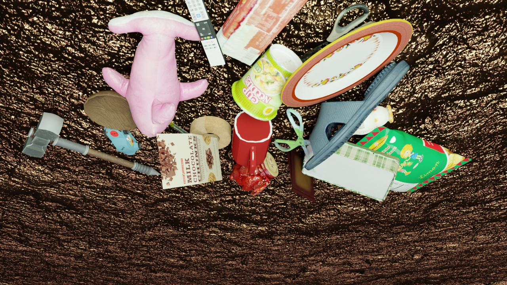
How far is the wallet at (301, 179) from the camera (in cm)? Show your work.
Edge pixels: (287, 152), (315, 202)
Actual span across the line of sight ≈ 14.0 cm
Span in pixels = √((315 − 287)² + (202 − 152)²) = 57 px
Focal length ≈ 360 px
Distance = focal length × actual span ÷ span in pixels = 360 × 14.0 ÷ 57 = 88.4 cm
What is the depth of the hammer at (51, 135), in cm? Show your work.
Edge pixels: (22, 152), (159, 174)
Actual span across the line of sight ≈ 34.2 cm
Span in pixels = √((159 − 22)² + (174 − 152)²) = 139 px
Distance = focal length × actual span ÷ span in pixels = 360 × 34.2 ÷ 139 = 88.6 cm
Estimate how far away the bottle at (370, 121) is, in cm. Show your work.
Edge pixels: (352, 134), (393, 116)
Actual span across the line of sight ≈ 9.2 cm
Span in pixels = √((393 − 352)² + (134 − 116)²) = 45 px
Distance = focal length × actual span ÷ span in pixels = 360 × 9.2 ÷ 45 = 73.6 cm
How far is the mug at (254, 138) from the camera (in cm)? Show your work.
Edge pixels: (249, 115), (249, 173)
Actual span across the line of sight ≈ 12.5 cm
Span in pixels = 173 − 115 = 58 px
Distance = focal length × actual span ÷ span in pixels = 360 × 12.5 ÷ 58 = 77.6 cm
